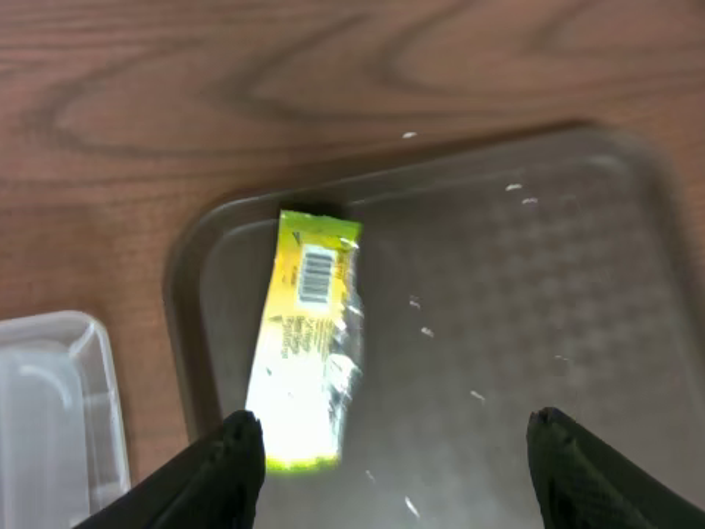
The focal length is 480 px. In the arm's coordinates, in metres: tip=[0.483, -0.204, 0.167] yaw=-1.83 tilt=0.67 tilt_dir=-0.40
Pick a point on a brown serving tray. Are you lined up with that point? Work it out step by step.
Brown serving tray: at (532, 296)
Spot straight below the gripper: (353, 389)
Offset right in the image ~ 0.105 m
Offset up in the image ~ 0.055 m
Image right, in the arm's axes = (cos(yaw), sin(yaw)) = (cos(-1.83), sin(-1.83)) = (-0.256, -0.967)
Image up, in the arm's axes = (-sin(yaw), cos(yaw)) = (0.967, -0.256)
Move = offset right * image right + offset up * image up = 0.105 * (-0.256, -0.967) + 0.055 * (0.967, -0.256) = (0.026, -0.116) m
Goal = tip + move = (0.483, -0.204) + (0.026, -0.116) = (0.509, -0.320) m
Length of the move = sqrt(0.026**2 + (-0.116)**2) = 0.119 m
Lined up (within 0.02 m)? 0.119 >= 0.02, so no
